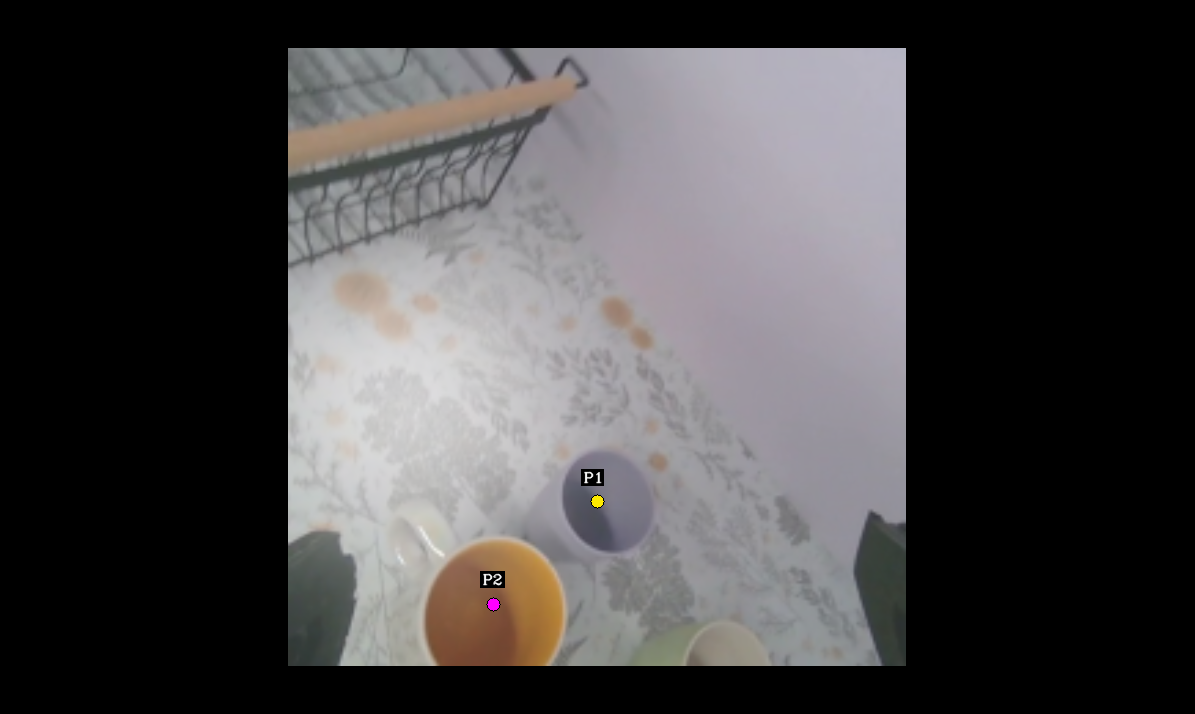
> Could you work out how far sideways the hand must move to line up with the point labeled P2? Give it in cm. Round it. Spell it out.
left nine centimetres
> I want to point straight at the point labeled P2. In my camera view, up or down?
down
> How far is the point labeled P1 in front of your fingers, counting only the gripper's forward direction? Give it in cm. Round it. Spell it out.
thirty centimetres
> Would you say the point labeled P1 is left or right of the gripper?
left
